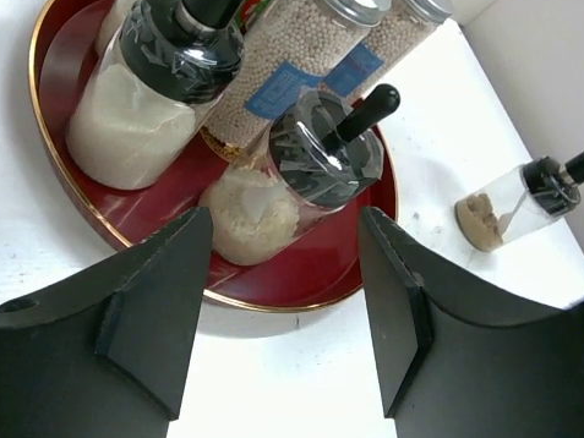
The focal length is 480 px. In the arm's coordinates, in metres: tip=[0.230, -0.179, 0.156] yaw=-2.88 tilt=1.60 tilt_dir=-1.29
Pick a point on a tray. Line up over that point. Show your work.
Tray: pixel (320, 258)
Going straight down, the gripper lands at: (113, 352)
Offset right in the picture: about 0.129 m
Offset up in the picture: about 0.096 m
Picture right, in the arm's axes = (cos(yaw), sin(yaw)) = (cos(-2.88), sin(-2.88)) = (-0.966, -0.259)
Picture up, in the arm's axes = (-sin(yaw), cos(yaw)) = (0.259, -0.966)
Move = offset right * picture right + offset up * picture up = 0.129 * (-0.966, -0.259) + 0.096 * (0.259, -0.966) = (-0.100, -0.126) m
Target = tip + move = (0.230, -0.179) + (-0.100, -0.126) = (0.130, -0.305) m
Distance to move = sqrt((-0.100)^2 + (-0.126)^2) = 0.161 m
Lined up before the move (within 0.02 m)? 0.161 >= 0.02, so no
